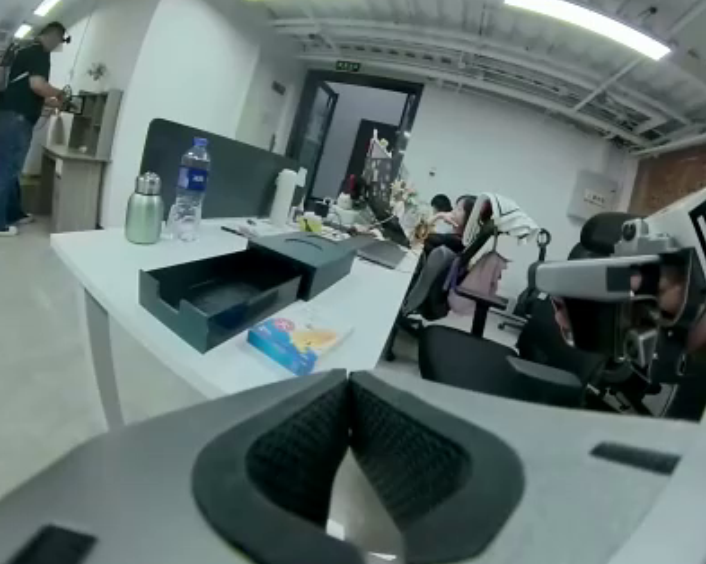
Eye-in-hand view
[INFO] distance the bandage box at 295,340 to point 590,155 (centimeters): 440
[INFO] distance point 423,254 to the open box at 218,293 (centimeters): 132
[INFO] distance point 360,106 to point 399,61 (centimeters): 95
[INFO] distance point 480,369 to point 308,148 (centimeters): 401
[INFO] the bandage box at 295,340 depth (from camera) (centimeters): 32
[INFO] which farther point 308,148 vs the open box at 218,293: point 308,148
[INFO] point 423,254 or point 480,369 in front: point 480,369
